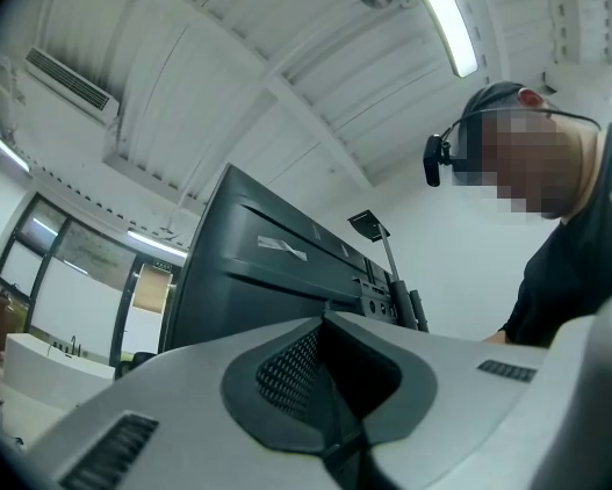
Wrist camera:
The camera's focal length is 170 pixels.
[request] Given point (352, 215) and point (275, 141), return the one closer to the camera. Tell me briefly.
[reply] point (275, 141)
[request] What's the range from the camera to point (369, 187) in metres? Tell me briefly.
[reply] Approximately 1.80m.
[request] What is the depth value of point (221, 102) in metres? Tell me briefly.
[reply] 1.14m.
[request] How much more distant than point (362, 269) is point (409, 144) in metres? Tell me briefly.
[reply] Roughly 0.84m.
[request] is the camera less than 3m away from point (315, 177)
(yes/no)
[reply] yes
